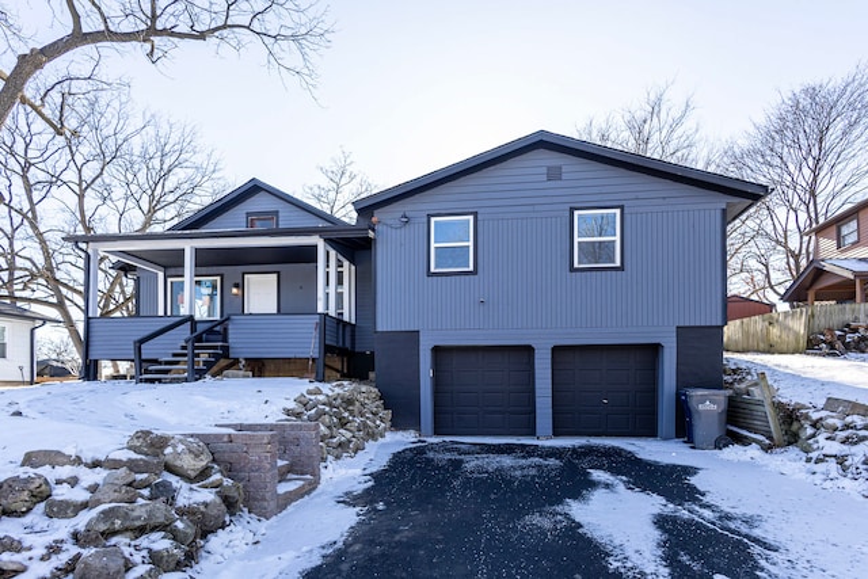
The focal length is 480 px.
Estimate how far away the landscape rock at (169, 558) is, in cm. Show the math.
Endpoints: (149, 556), (186, 556)
True size ≈ 24.3 cm
Size in the image = 186 − 149 = 37 px
Distance = focal length × true size ÷ size in the image = 480 × 24.3 ÷ 37 = 315.2 cm
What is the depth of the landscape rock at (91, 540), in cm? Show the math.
Endpoints: (75, 540), (104, 539)
True size ≈ 17.8 cm
Size in the image = √((104 − 75)² + (540 − 539)²) = 29 px
Distance = focal length × true size ÷ size in the image = 480 × 17.8 ÷ 29 = 294.6 cm
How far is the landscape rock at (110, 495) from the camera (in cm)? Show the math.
Endpoints: (88, 500), (138, 494)
True size ≈ 34.3 cm
Size in the image = √((138 − 88)² + (500 − 494)²) = 50 px
Distance = focal length × true size ÷ size in the image = 480 × 34.3 ÷ 50 = 329.3 cm
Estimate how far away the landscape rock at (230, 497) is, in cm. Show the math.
Endpoints: (230, 480), (230, 514)
True size ≈ 30.0 cm
Size in the image = 514 − 480 = 34 px
Distance = focal length × true size ÷ size in the image = 480 × 30.0 ÷ 34 = 423.5 cm
